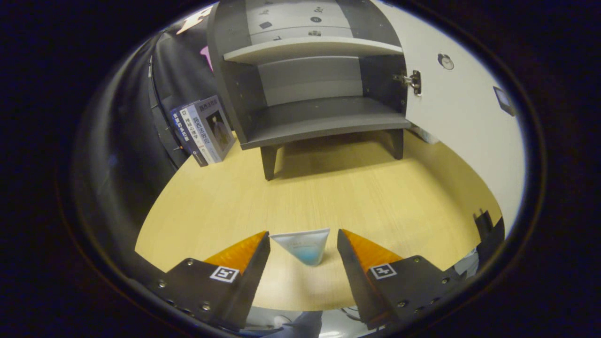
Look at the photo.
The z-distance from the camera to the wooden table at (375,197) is 9 cm.
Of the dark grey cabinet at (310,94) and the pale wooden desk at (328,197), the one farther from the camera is the dark grey cabinet.
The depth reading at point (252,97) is 10 cm.
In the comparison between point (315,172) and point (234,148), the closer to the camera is point (315,172).
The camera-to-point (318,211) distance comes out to 9 cm.
